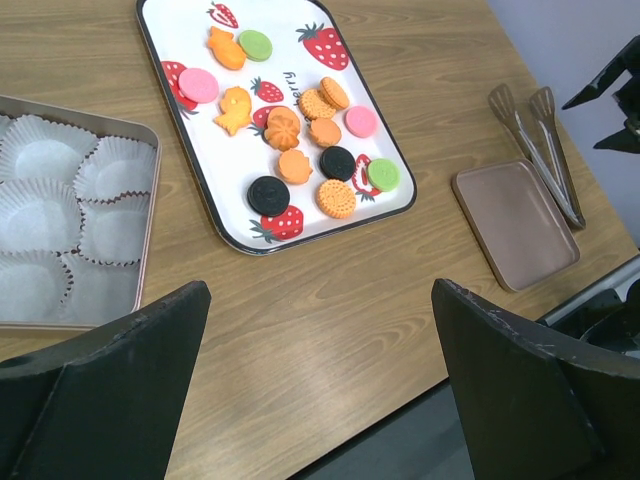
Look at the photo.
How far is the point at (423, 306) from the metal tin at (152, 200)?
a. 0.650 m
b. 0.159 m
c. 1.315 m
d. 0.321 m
d
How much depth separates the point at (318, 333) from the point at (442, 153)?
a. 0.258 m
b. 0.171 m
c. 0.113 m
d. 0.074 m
b
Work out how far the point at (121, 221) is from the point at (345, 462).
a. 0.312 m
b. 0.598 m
a
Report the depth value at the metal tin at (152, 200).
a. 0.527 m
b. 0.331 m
b
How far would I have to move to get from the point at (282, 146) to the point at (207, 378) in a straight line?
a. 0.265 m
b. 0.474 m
a
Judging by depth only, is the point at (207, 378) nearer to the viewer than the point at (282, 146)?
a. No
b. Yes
b
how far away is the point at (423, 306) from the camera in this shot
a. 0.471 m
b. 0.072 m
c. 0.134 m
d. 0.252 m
a
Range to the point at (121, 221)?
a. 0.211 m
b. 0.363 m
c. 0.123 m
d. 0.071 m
b
